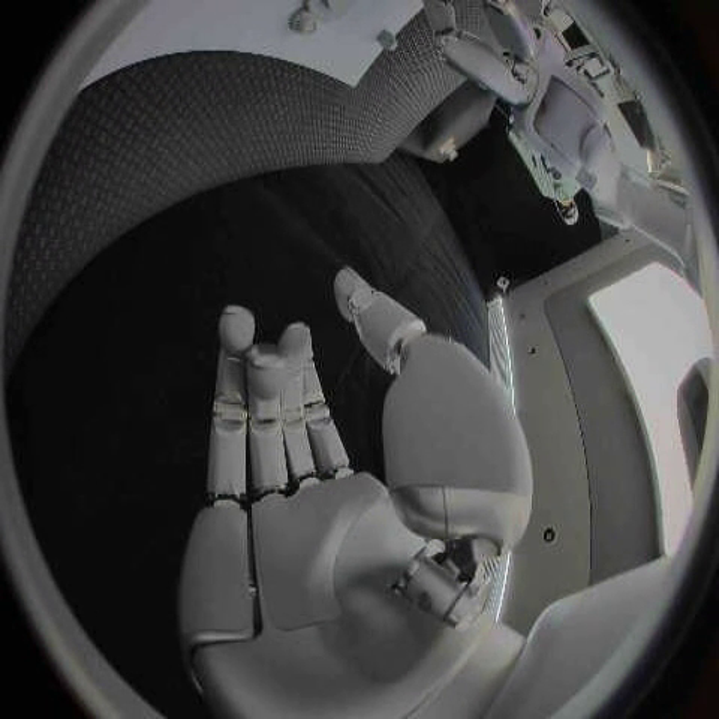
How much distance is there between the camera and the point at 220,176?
0.19 meters

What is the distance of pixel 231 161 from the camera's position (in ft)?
0.60

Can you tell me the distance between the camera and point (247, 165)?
0.21m
